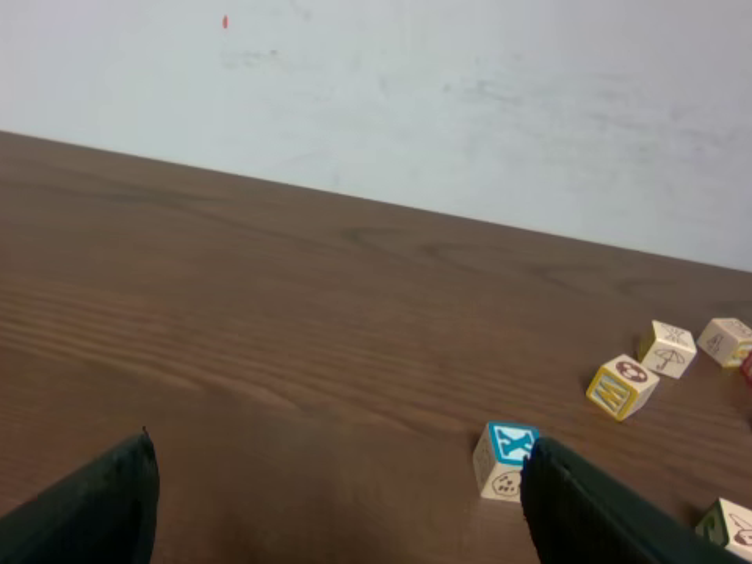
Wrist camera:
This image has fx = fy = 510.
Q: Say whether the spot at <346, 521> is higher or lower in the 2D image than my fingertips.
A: lower
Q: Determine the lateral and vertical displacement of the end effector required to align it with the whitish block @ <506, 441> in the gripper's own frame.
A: right: 0.092 meters and down: 0.131 meters
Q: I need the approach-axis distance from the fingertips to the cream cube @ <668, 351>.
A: 0.259 meters
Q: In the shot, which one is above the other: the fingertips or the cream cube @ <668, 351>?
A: the cream cube @ <668, 351>
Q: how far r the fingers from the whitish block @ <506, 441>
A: 0.215 meters
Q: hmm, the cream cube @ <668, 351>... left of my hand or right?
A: right
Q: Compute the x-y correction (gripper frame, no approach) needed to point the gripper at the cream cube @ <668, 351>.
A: right: 0.254 meters and down: 0.149 meters
